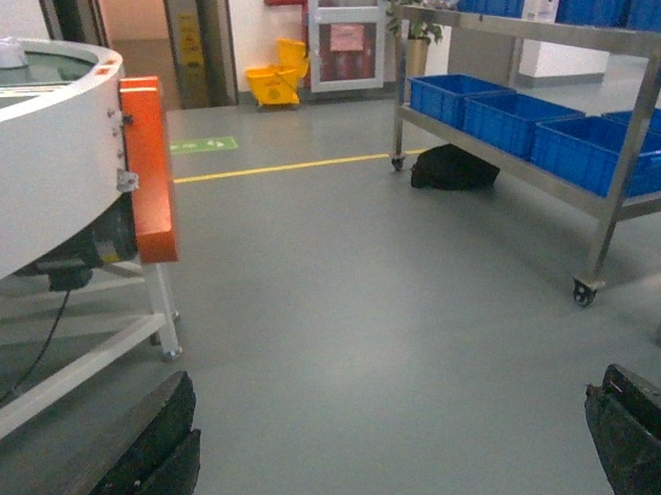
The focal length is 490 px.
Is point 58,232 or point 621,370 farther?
point 58,232

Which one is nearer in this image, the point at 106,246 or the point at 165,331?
the point at 106,246

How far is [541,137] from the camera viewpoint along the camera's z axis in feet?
6.026

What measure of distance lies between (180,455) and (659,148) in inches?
83.02

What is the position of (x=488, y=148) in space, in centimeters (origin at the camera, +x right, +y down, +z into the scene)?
(67.6, -42.3, 209.1)

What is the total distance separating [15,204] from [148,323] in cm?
65.1

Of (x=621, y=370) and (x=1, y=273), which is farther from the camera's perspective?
(x=1, y=273)

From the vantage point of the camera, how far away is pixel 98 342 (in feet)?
4.734

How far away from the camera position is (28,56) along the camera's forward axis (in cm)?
157.6

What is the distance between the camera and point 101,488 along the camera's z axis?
0.227 feet

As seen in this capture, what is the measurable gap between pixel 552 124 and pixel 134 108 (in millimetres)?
1542

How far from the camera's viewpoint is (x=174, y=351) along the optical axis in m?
1.505

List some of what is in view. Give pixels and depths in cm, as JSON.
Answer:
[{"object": "shelf", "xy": [627, 152], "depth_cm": 145.0}]

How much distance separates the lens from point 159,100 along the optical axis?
114.2 cm

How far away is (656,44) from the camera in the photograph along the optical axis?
131.7 centimetres

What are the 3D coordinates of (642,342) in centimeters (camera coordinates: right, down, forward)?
(102.0, 31.3, 153.9)

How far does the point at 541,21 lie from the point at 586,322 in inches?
44.00

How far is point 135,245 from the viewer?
3.792 feet
